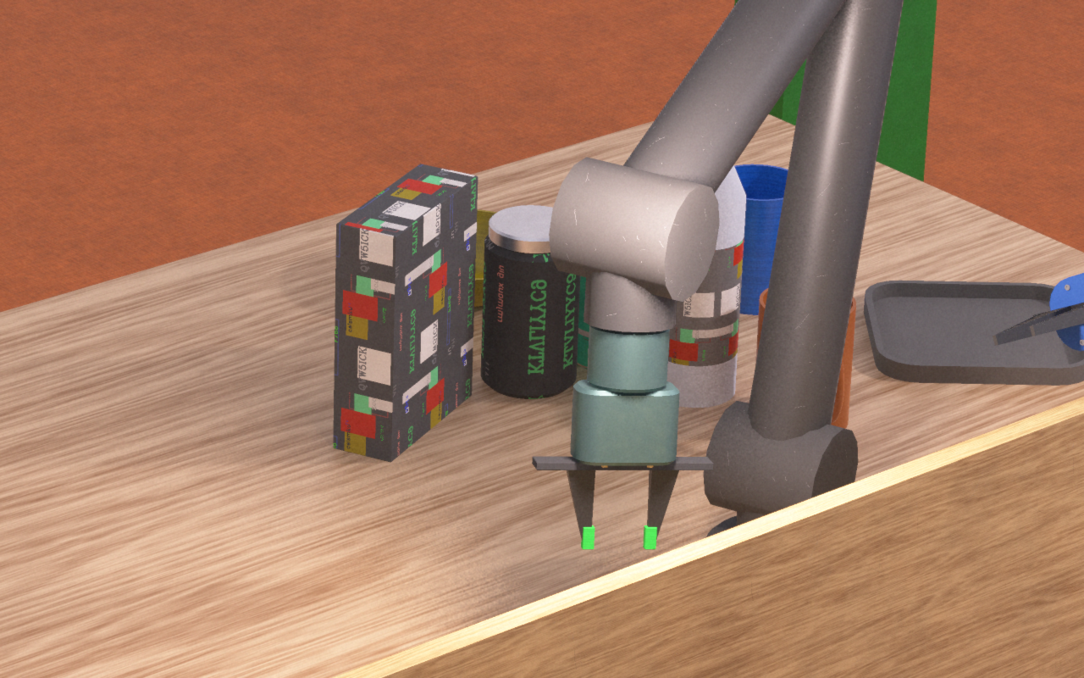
Operator: Camera-to-box @ <404, 311> range? Give it in cm. Just the number.
Robot: 364
Operator: Camera-to-point at <691, 302> range? Give it in cm. Just the number.
Robot: 376
Operator: Camera-to-jar @ <527, 308> range? Give it in cm. Just the number.
Robot: 377
Operator: Camera-to-tray @ <962, 331> range? Give it in cm. Just the number.
Robot: 396
Operator: Camera-to-point at <490, 231> range? Give it in cm. Just the number.
Robot: 377
Operator: Camera-to-point at <843, 489> range? Give it in cm. Just the number.
Robot: 320
